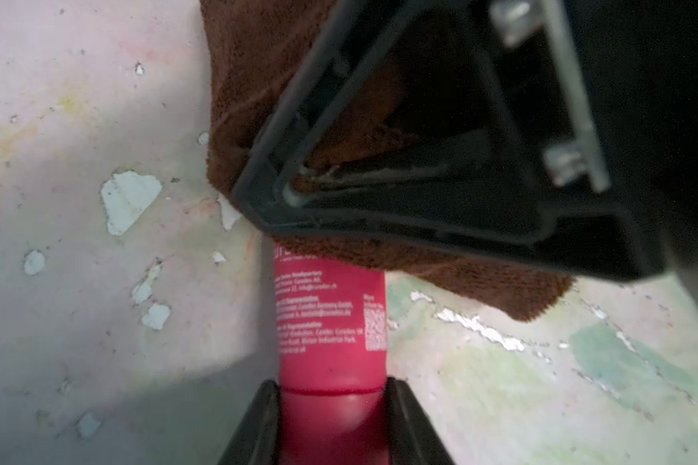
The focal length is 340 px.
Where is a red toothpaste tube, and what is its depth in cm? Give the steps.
Location: (331, 296)
Edge pixels: (280, 360), (385, 358)
Size in the image = √((385 - 280)² + (360 - 358)²) = 105 px
Actual size ≈ 2.8 cm
Depth = focal length · actual size / size in the image = 340 · 2.8 / 105 = 9.1 cm
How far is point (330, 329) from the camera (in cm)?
8.7
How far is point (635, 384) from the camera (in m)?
0.115
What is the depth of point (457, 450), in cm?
10.2
